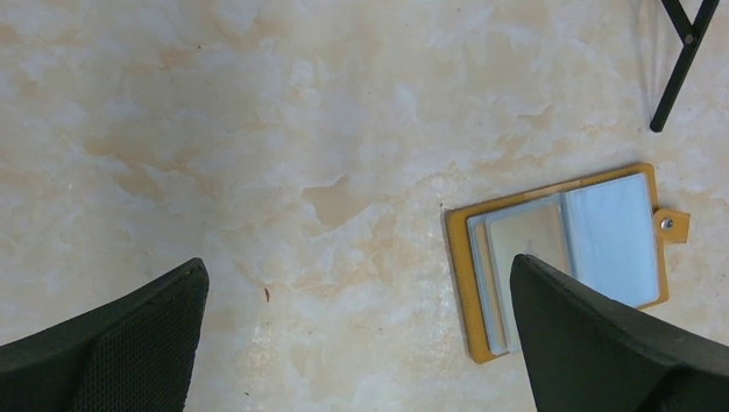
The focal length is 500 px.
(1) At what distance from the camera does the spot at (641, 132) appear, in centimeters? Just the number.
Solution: 35.7
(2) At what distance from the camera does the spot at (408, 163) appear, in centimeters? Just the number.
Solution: 31.9
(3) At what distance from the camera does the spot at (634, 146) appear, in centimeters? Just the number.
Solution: 35.7
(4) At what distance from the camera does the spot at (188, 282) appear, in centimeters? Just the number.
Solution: 12.9
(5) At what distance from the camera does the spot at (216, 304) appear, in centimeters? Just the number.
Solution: 29.8
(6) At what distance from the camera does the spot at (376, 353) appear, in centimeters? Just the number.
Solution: 32.4
